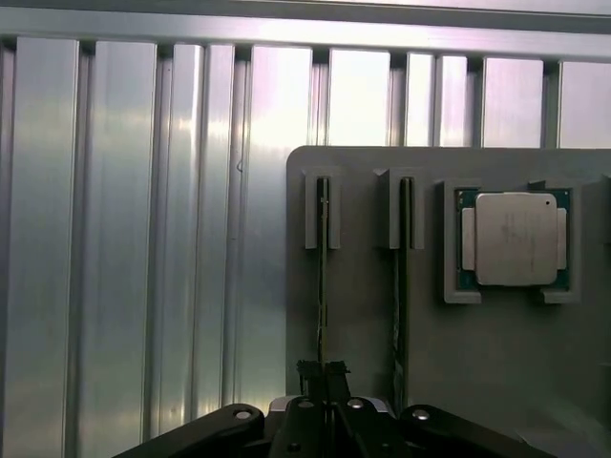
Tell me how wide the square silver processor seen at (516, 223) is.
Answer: Somewhere near 3.8 cm.
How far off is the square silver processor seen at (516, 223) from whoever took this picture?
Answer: The camera is 17.1 cm from the square silver processor seen at (516, 223).
